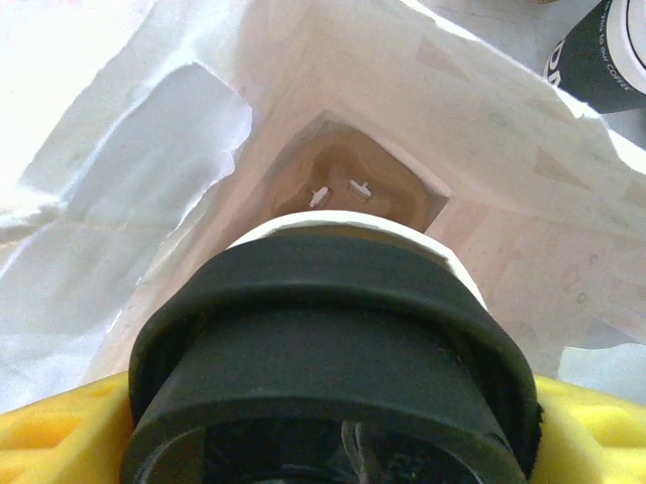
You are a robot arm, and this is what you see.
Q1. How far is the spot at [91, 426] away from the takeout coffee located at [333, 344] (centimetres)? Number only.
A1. 5

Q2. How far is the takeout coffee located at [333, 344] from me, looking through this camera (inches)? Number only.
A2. 2

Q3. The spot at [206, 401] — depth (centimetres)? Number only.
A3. 5

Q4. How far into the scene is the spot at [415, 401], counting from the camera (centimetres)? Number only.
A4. 5

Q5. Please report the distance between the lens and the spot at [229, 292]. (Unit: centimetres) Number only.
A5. 7

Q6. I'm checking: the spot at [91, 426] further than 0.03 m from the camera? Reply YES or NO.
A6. YES.

